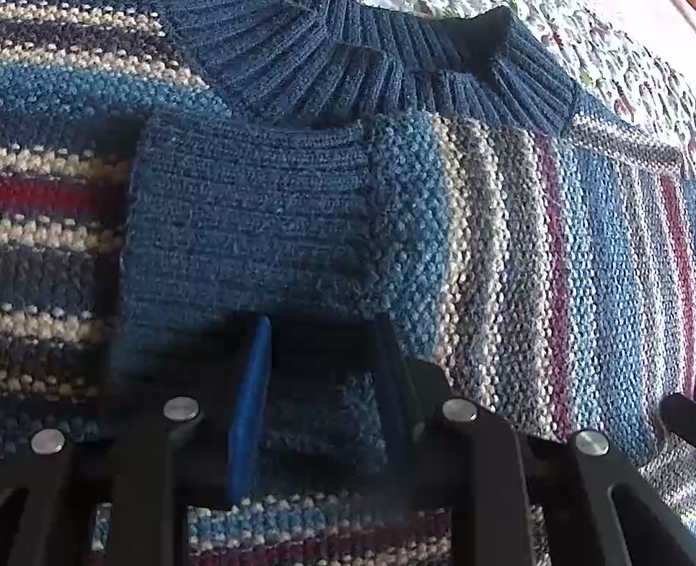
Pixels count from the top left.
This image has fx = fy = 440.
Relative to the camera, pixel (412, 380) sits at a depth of 0.096 metres.
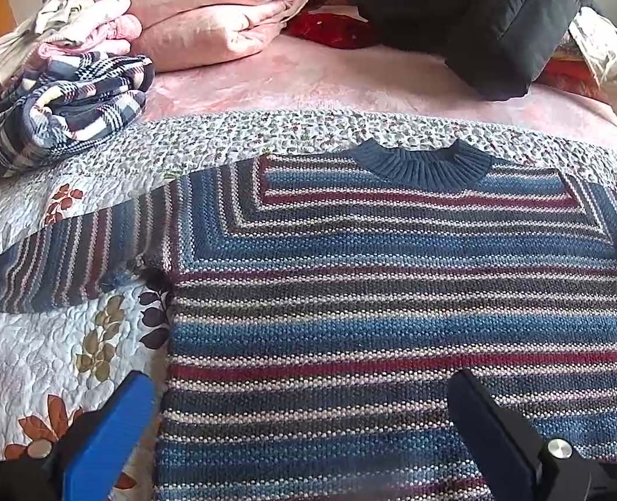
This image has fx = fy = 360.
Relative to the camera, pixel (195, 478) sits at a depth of 0.223 metres.
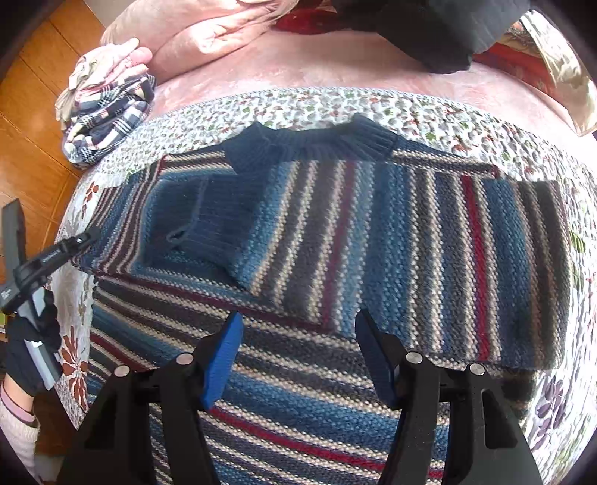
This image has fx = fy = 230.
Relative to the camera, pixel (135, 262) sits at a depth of 0.233 metres.
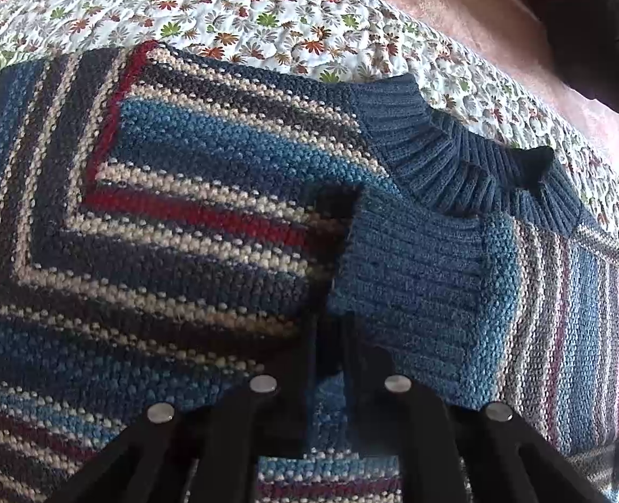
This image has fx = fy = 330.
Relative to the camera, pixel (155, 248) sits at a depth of 0.114 metres.
